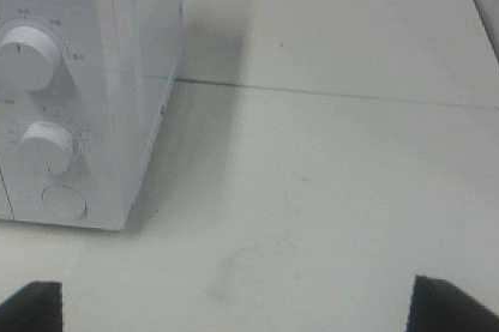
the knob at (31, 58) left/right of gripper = Left
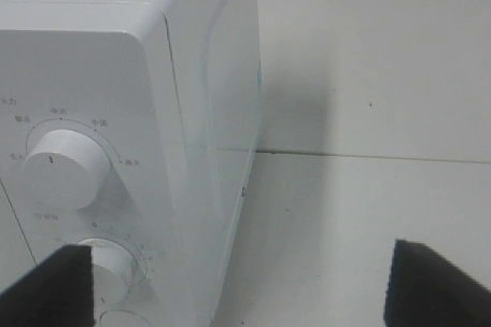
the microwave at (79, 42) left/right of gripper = Left
